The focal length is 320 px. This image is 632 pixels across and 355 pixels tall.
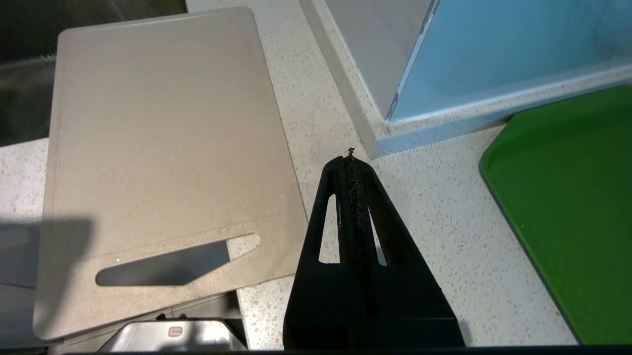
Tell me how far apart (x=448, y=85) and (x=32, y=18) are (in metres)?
0.746

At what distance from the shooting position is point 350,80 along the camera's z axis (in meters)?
0.326

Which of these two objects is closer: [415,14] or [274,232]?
[415,14]

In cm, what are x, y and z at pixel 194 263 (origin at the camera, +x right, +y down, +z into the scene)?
(-11.3, 7.9, 29.7)

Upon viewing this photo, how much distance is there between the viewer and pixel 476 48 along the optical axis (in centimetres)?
25.9

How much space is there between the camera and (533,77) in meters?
0.340

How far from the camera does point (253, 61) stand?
0.378 meters

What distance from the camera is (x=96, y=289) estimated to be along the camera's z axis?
0.279m

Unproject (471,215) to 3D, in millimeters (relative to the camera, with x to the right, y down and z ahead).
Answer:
(165, 38, 334)

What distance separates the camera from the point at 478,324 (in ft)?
0.937

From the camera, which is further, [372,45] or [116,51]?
[116,51]

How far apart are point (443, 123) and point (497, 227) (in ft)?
0.404

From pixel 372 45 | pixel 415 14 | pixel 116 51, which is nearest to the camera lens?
pixel 415 14

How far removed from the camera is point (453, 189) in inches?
13.63

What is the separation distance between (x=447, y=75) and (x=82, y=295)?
0.376 metres

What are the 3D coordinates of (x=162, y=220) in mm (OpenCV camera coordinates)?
(-146, 39, 302)

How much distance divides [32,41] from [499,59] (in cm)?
81.4

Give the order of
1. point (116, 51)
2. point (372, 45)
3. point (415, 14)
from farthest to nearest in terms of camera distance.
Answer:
1. point (116, 51)
2. point (372, 45)
3. point (415, 14)

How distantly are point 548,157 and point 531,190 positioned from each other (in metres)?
0.058

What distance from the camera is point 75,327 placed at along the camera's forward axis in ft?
0.880

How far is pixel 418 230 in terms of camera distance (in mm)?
324

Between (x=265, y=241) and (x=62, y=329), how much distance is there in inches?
7.17
